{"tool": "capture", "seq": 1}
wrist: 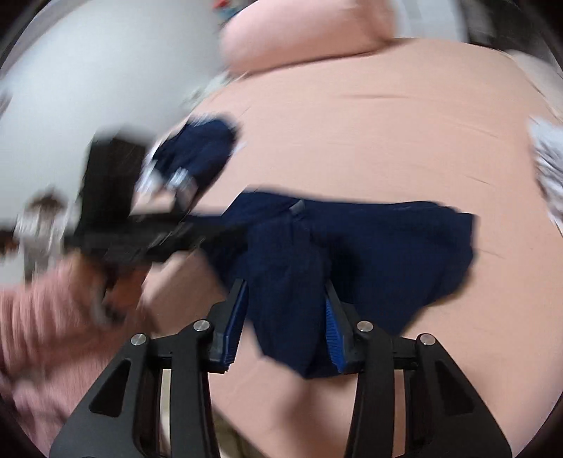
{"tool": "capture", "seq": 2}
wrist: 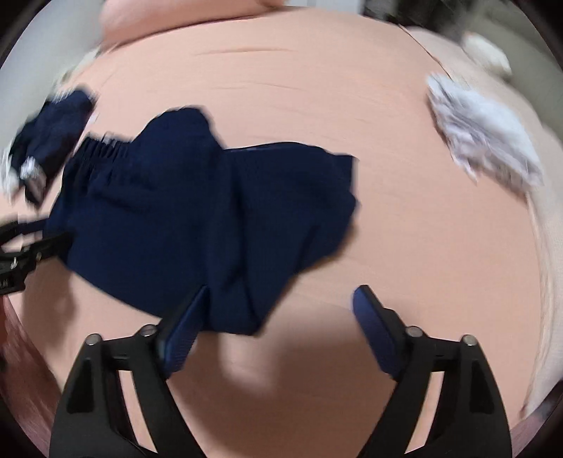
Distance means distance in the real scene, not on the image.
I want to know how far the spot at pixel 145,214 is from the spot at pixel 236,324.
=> 103 millimetres
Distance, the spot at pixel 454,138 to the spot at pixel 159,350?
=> 326 millimetres
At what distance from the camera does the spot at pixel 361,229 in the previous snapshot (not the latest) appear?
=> 164 millimetres
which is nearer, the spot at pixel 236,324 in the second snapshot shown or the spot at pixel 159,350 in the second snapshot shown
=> the spot at pixel 159,350 in the second snapshot shown
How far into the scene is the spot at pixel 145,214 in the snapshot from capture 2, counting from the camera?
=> 138 millimetres
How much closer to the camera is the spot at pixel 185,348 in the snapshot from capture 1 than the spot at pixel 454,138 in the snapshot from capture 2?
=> 118 millimetres
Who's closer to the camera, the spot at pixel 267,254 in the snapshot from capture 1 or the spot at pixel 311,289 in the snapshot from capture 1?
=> the spot at pixel 311,289 in the snapshot from capture 1
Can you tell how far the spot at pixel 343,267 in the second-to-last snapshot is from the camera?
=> 155 millimetres
